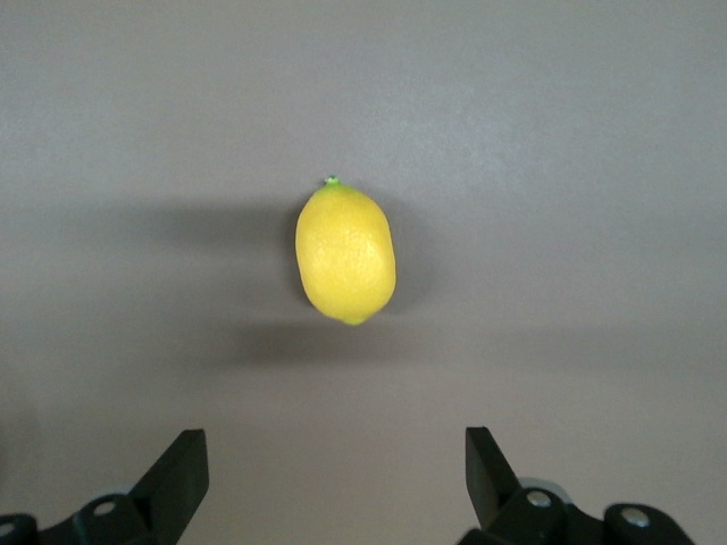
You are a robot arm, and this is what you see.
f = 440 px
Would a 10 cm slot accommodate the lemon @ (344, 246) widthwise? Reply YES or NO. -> YES
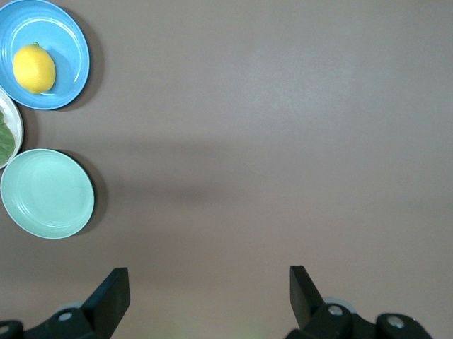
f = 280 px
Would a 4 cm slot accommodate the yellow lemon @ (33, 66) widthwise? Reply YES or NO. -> NO
